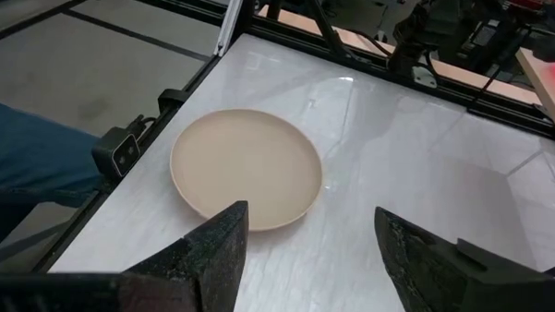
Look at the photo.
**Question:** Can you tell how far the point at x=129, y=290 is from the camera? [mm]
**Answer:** 39 mm

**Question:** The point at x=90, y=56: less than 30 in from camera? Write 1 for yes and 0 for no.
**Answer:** 0

